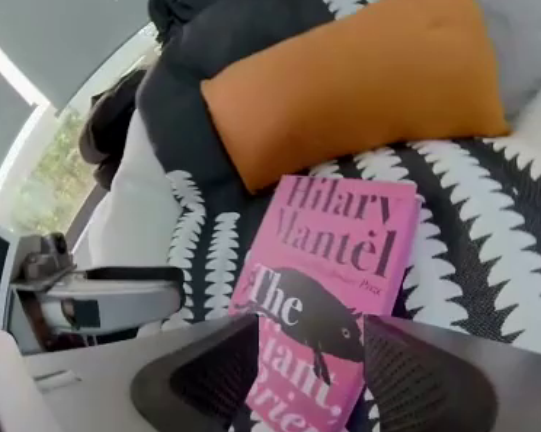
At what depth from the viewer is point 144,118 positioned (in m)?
0.344

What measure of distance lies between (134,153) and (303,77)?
0.339 meters

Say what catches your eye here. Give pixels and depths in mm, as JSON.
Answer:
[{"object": "book", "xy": [332, 264], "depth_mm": 180}]

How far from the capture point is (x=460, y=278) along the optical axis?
0.386 ft

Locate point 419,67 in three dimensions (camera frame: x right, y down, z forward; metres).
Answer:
(0.128, -0.134, 0.143)

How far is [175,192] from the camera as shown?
1.176 feet

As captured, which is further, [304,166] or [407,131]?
[304,166]

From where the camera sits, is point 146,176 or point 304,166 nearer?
point 304,166

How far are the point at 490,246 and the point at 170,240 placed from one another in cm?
38.5

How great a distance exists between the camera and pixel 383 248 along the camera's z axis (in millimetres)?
155

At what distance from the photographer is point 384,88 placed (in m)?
0.168

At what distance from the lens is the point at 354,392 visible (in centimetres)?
12.7

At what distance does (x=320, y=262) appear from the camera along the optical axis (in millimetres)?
188

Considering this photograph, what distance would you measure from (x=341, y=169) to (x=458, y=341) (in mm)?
209

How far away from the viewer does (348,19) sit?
167mm

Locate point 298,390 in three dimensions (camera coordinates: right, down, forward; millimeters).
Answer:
(18, 143, 154)

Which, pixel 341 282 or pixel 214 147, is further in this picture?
pixel 214 147

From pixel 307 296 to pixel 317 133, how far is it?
16.7 centimetres
